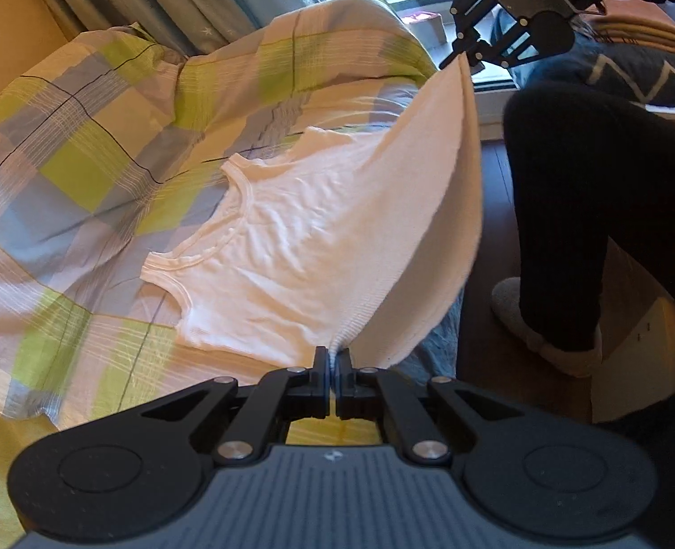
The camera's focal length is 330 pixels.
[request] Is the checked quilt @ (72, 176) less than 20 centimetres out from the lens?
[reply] no
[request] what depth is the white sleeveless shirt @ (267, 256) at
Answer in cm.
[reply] 35.5 centimetres
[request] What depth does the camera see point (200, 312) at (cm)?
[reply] 34.8 centimetres
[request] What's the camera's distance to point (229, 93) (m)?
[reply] 0.638 metres
